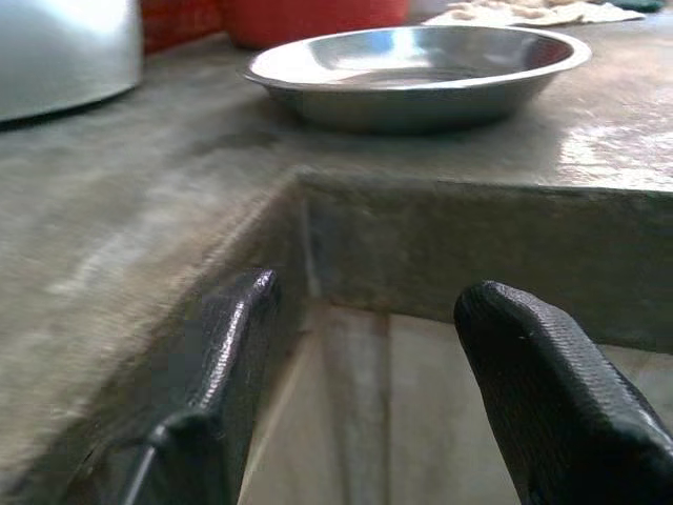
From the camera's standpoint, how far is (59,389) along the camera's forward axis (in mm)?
93

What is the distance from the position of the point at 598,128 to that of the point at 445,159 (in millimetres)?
78

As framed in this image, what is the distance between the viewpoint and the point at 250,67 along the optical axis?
239 mm

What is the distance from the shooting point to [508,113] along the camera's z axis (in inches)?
8.35

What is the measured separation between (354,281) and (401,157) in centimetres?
6.2

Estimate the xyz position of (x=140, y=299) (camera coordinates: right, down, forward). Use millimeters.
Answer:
(-55, 13, 117)

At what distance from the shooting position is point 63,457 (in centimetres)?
8.5

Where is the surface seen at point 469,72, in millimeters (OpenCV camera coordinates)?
(88, -121, 291)

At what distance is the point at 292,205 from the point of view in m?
0.18

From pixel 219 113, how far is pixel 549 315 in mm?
249

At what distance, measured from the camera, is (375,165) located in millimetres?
181

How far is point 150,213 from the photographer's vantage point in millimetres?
161

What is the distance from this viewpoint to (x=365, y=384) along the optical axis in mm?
272

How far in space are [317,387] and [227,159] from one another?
0.434ft

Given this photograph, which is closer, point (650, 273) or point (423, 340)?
point (650, 273)

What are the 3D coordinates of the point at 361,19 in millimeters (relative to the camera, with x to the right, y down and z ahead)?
(22, -240, 444)

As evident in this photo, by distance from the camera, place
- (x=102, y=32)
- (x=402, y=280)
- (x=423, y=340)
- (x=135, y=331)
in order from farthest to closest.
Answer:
(x=102, y=32), (x=423, y=340), (x=402, y=280), (x=135, y=331)

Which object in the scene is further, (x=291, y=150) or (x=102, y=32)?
(x=102, y=32)

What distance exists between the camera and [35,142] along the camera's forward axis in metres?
0.25

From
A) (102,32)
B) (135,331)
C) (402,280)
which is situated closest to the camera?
(135,331)

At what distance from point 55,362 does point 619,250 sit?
18.2cm

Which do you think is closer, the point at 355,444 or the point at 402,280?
the point at 402,280

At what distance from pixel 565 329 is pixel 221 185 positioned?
14.3cm
